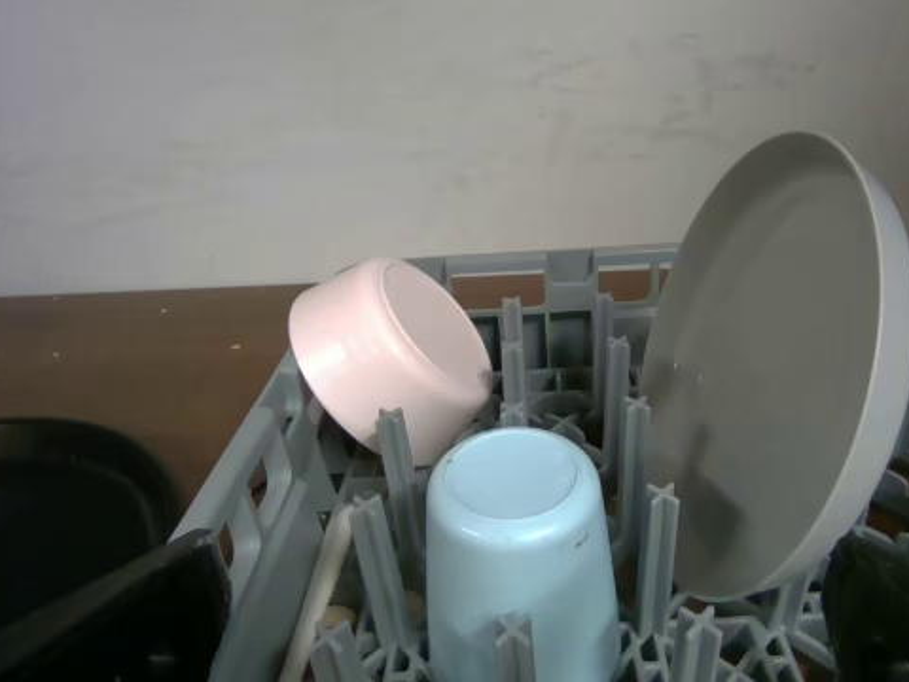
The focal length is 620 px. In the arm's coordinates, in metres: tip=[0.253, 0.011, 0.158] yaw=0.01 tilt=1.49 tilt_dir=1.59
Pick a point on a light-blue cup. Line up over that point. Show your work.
Light-blue cup: pixel (516, 520)
Going straight down, the gripper lands: below the picture
Gap right in the picture ~ -0.005 m
Gap up in the picture ~ 0.073 m
Picture right, in the arm's axes = (cos(yaw), sin(yaw)) = (cos(0.01), sin(0.01)) = (1.000, 0.010)
Picture up, in the arm's axes = (-sin(yaw), cos(yaw)) = (-0.010, 1.000)
Move = gap right * picture right + gap up * picture up = -0.005 * (1.000, 0.010) + 0.073 * (-0.010, 1.000) = (-0.006, 0.073) m
Target = tip + move = (0.253, 0.011) + (-0.006, 0.073) = (0.247, 0.084) m
Length of the move = sqrt((-0.006)**2 + 0.073**2) = 0.073 m
Already lined up (within 0.02 m)? 0.073 >= 0.02, so no
